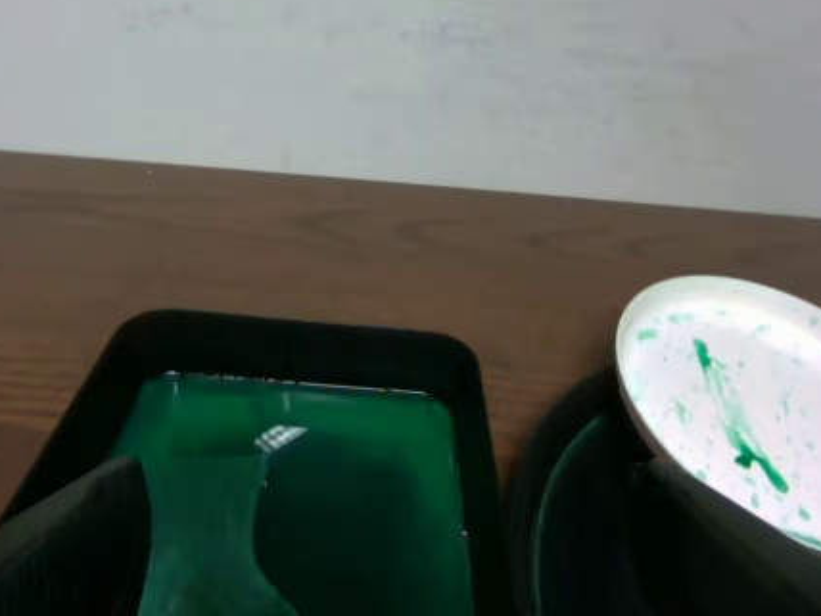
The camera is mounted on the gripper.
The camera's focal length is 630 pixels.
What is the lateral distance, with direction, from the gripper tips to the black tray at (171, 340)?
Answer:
left 12 centimetres
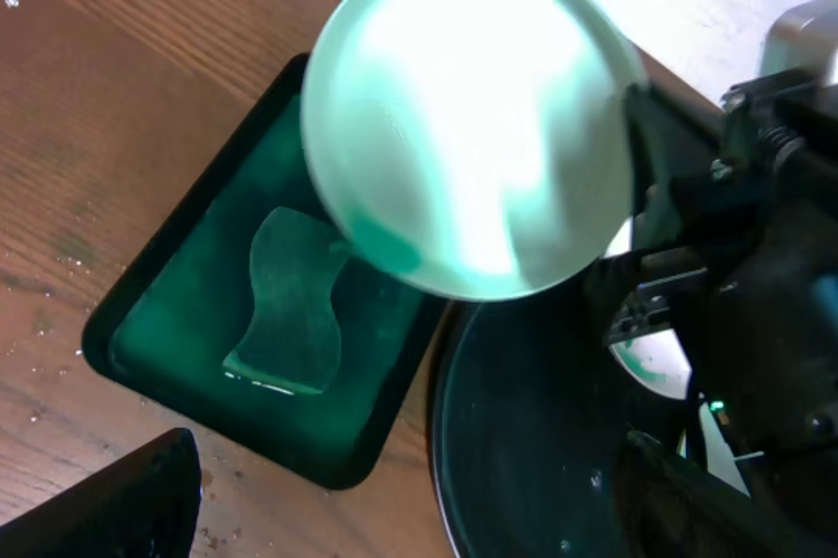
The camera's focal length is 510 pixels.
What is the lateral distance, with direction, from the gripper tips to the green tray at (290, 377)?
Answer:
left 8 centimetres
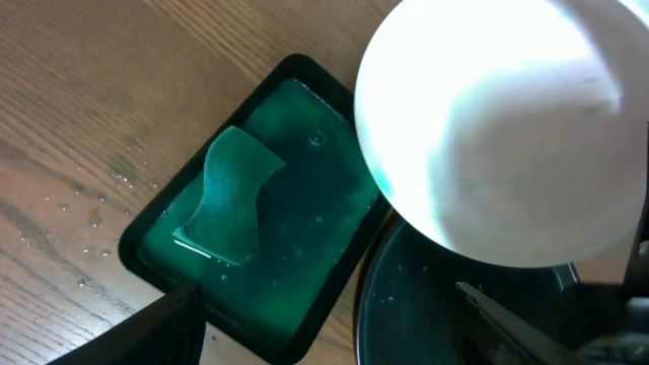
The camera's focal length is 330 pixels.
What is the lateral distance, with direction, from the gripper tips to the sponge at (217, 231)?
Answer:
left 10 centimetres
